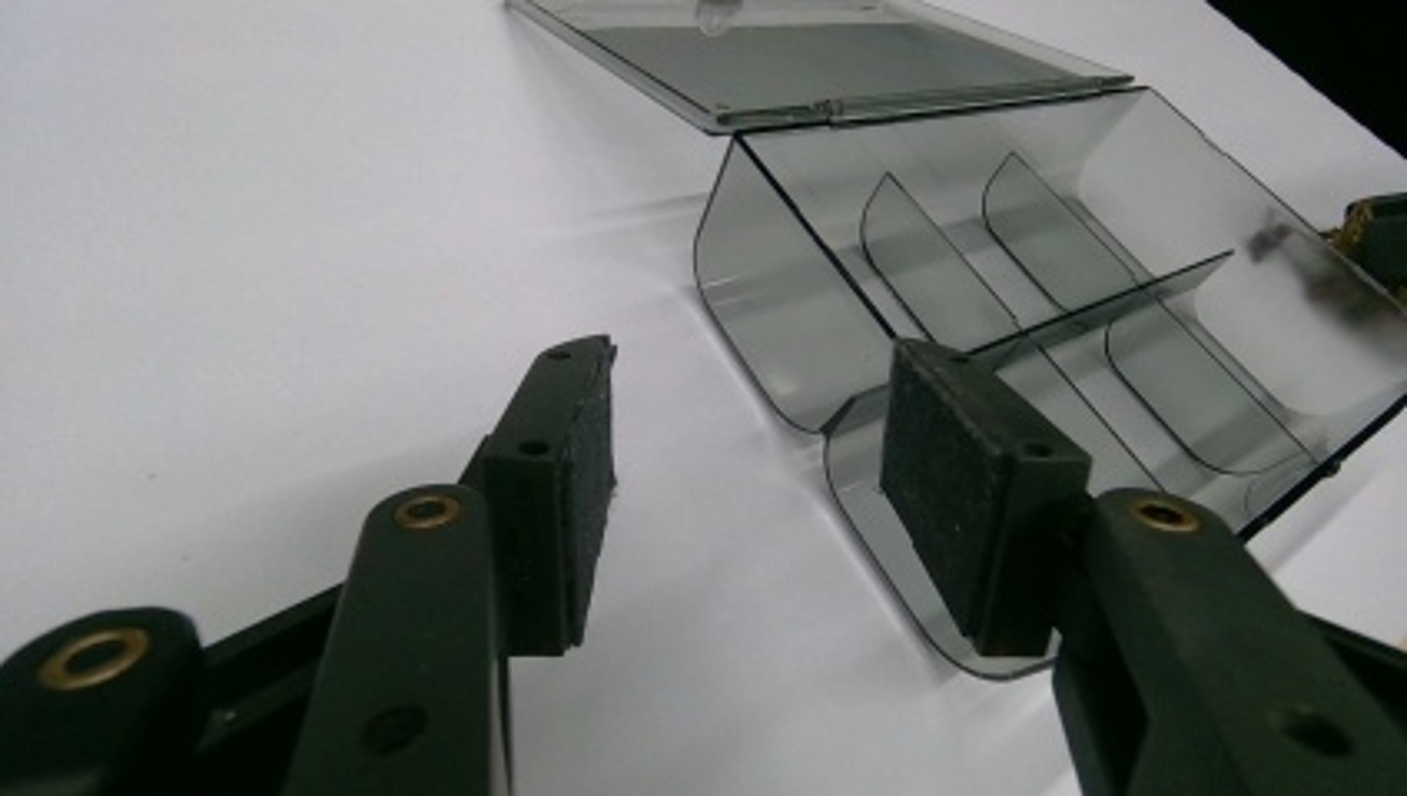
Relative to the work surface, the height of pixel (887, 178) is 0.025 m.
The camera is 0.135 m above the work surface.
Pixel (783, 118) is 0.046 m above the work surface.
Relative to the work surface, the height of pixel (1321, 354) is 0.023 m.
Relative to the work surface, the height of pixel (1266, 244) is 0.035 m.
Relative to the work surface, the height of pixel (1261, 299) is 0.022 m.
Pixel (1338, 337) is 0.030 m above the work surface.
